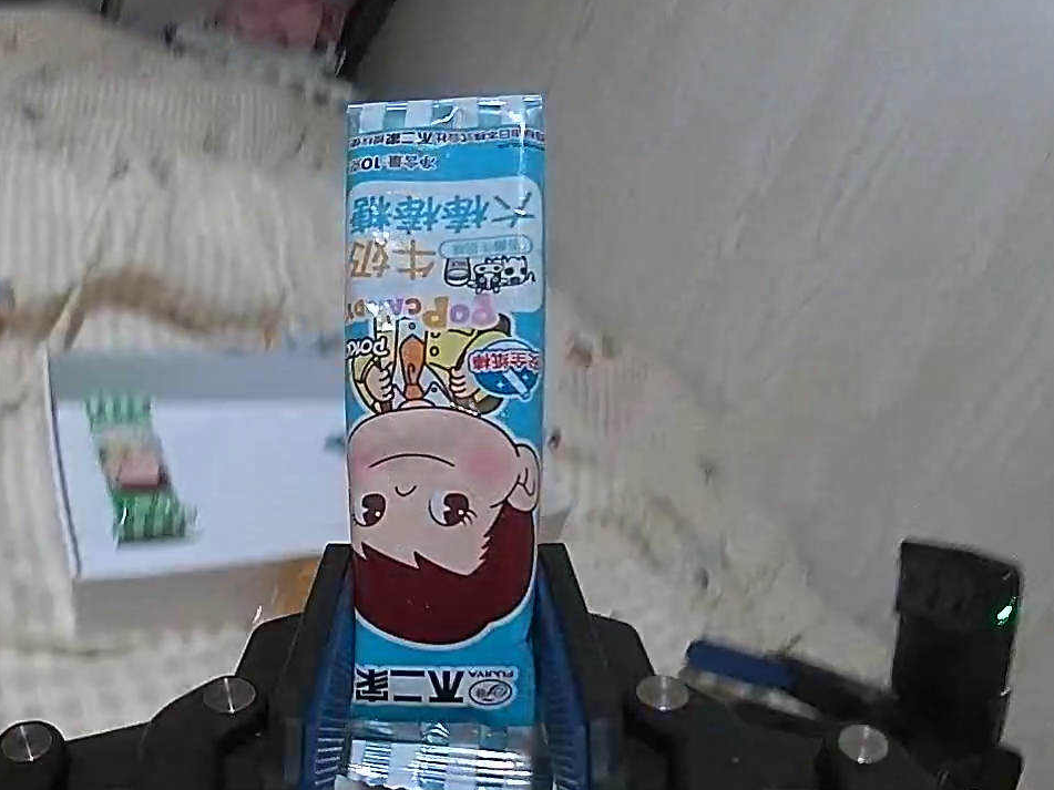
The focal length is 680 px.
Horizontally in the camera view, the space between the tall blue candy packet at (443, 176) and the green packet at (147, 506) lies on which side of the tall blue candy packet at (443, 176), right or left?
Left.
To nest the green packet at (147, 506) onto the tall blue candy packet at (443, 176), which horizontal direction must the green packet at (147, 506) move as the camera sees it: left or right?
Right.
If the two objects were actually the same size, which would look smaller in the image, the green packet at (147, 506) or the tall blue candy packet at (443, 176)?
The green packet.
Sorting items by how far they are from the camera, closest first, does the green packet at (147, 506) come after the tall blue candy packet at (443, 176)?
Yes.
